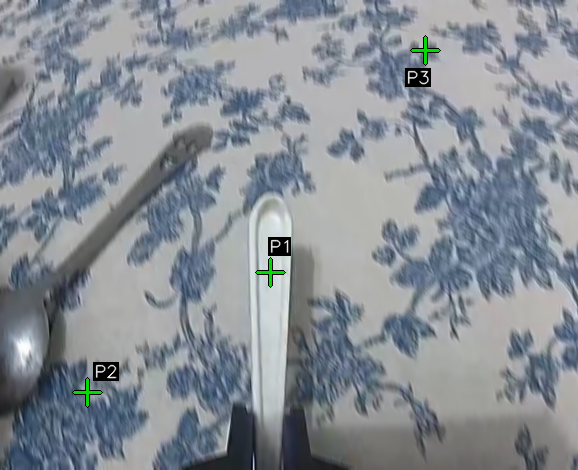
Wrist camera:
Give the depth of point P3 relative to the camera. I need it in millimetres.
284 mm

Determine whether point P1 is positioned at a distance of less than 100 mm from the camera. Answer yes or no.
no

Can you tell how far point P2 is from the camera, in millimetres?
158 mm

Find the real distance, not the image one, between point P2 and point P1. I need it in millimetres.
77 mm

